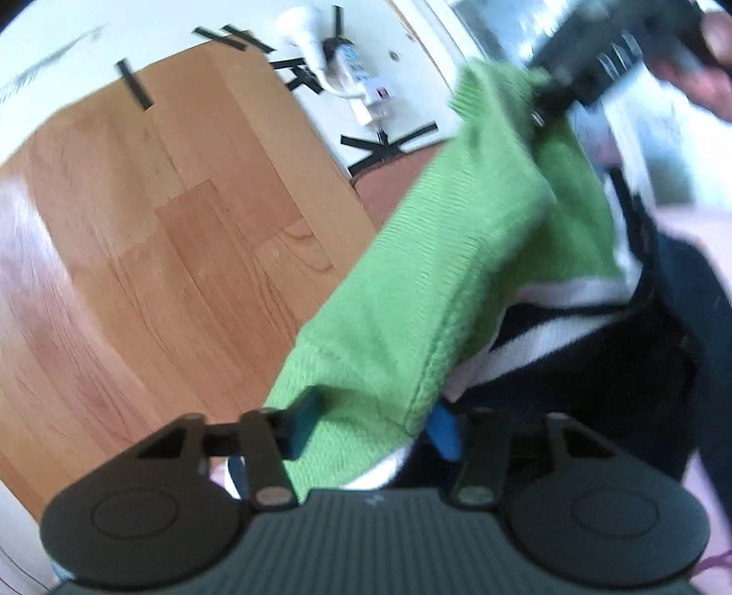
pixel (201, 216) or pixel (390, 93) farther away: Pixel (390, 93)
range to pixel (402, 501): 5.8 cm
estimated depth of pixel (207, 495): 5.4 cm
